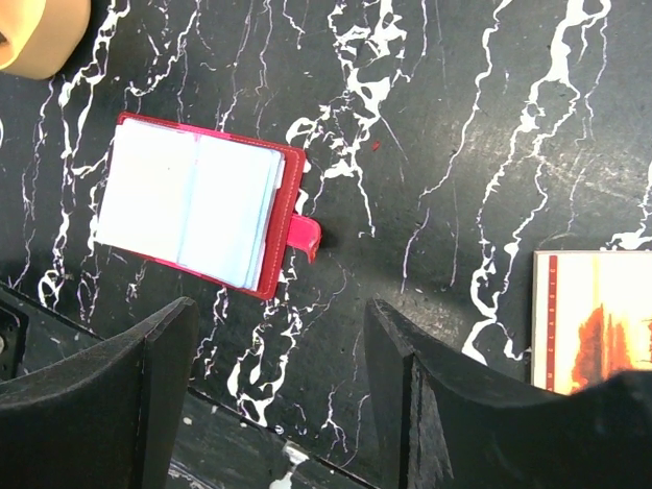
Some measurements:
Q: From the camera's viewpoint, is the orange-brown book located at (x=636, y=310) to the left of the gripper?
[1] Yes [2] No
A: 2
Q: Is the red cover located at (x=295, y=156) farther than 13 inches from the gripper's fingertips by straight-line distance?
[1] Yes [2] No
A: 2
Q: If the orange-brown book located at (x=636, y=310) were slid to the red cover located at (x=295, y=156), which way would it move in the image, down or up?
[1] up [2] down
A: 1
